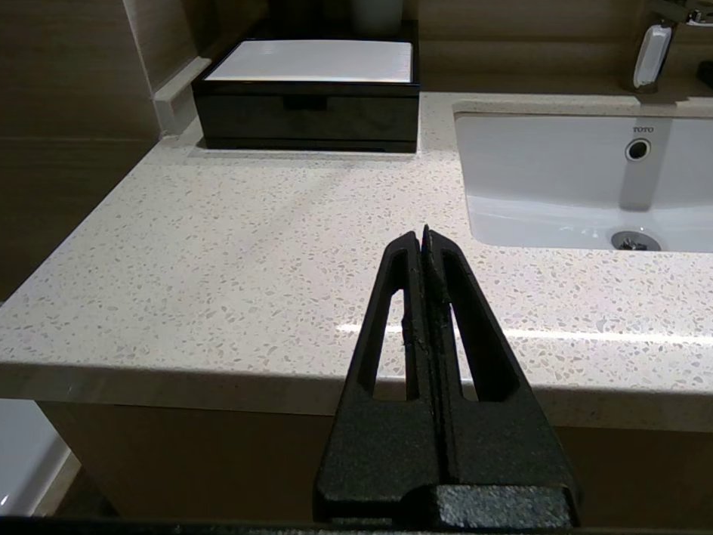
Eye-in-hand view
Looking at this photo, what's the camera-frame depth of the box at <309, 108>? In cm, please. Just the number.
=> 47.2
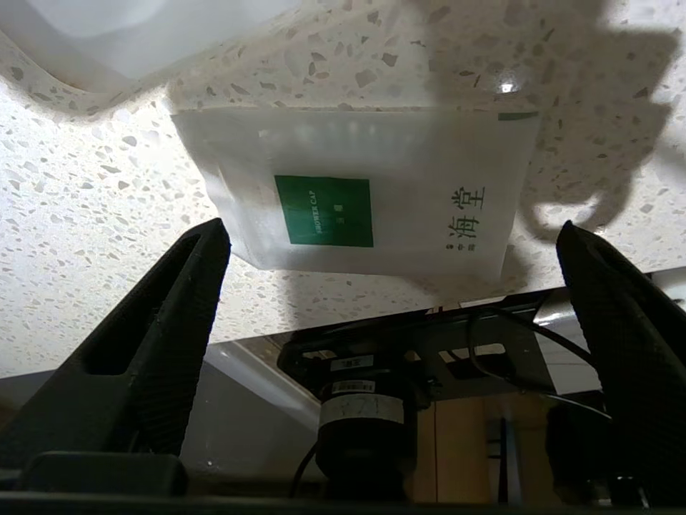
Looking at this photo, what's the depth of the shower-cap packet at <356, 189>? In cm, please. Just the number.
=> 13.7
